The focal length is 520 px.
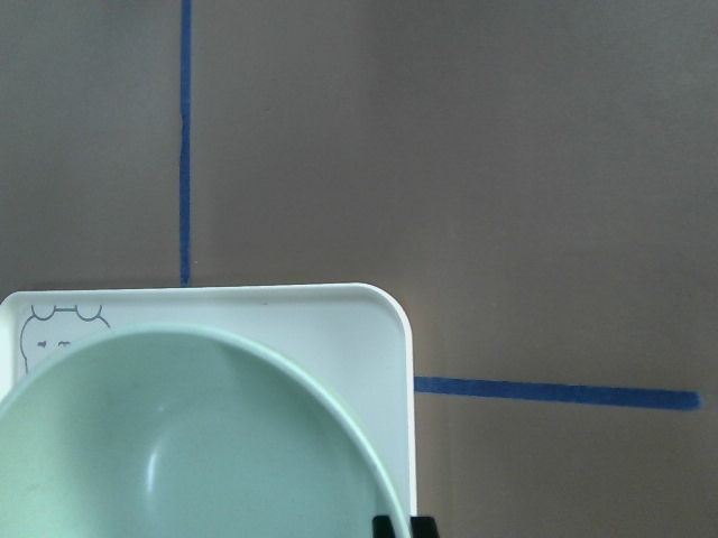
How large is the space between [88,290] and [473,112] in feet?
1.10

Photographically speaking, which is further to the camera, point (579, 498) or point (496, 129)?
point (496, 129)

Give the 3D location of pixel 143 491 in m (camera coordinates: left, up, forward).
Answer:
(0.080, -0.082, 0.190)

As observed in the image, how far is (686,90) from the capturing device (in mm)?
269

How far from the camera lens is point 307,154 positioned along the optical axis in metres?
0.36

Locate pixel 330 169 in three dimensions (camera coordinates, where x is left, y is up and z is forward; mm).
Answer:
(20, 66, 349)

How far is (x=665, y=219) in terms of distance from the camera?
269 millimetres

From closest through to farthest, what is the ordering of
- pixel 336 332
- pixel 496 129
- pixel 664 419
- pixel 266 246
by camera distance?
1. pixel 664 419
2. pixel 496 129
3. pixel 336 332
4. pixel 266 246

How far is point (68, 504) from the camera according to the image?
183 millimetres

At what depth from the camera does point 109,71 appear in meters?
0.44

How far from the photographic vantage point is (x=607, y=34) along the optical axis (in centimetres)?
28.5

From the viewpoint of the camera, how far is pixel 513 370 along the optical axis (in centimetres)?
29.5

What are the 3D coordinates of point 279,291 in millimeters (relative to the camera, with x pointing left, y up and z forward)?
(55, -17, 355)

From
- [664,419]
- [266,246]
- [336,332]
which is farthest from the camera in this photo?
[266,246]

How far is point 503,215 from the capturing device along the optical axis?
0.992 feet

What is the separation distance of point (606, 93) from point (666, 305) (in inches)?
4.67

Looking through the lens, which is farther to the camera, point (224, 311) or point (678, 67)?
point (224, 311)

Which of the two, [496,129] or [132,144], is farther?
[132,144]

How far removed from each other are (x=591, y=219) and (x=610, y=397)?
0.10m

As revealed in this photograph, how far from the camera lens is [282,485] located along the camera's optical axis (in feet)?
0.60

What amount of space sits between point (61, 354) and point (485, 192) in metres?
0.23

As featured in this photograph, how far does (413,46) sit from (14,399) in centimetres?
28.5

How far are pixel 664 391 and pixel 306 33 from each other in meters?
0.31
